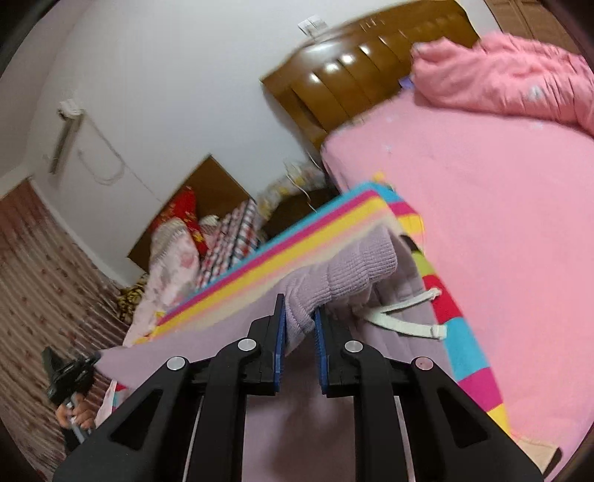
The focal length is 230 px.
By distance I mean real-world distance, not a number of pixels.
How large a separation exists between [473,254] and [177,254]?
143.5 centimetres

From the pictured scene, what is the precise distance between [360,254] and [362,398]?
0.264 ft

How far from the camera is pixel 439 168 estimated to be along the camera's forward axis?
446mm

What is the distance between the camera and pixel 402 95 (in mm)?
971

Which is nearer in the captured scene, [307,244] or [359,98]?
[307,244]

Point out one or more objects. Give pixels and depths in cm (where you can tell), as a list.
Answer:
- ribbed waistband (356, 267): 11.9 cm
- pink bed sheet (483, 223): 28.2 cm
- wooden headboard (353, 85): 106.0 cm
- white drawstring (403, 324)
- bunched pink quilt (520, 85)

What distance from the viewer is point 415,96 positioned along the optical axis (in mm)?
856

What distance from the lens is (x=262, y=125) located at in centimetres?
135.6

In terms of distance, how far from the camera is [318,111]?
1.162m

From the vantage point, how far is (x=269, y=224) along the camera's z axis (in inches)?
52.43

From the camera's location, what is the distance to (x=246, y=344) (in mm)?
78

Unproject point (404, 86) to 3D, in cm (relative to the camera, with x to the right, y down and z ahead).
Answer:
(61.4, -92.7, 99.7)

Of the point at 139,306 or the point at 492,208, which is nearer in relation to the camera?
the point at 492,208

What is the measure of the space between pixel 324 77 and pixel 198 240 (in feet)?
4.182

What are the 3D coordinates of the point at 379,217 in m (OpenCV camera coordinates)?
(0.127, -0.044, 0.345)

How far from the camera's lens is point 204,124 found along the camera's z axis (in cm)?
131.4

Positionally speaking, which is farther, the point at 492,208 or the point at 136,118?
the point at 136,118

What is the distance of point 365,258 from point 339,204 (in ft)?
1.134
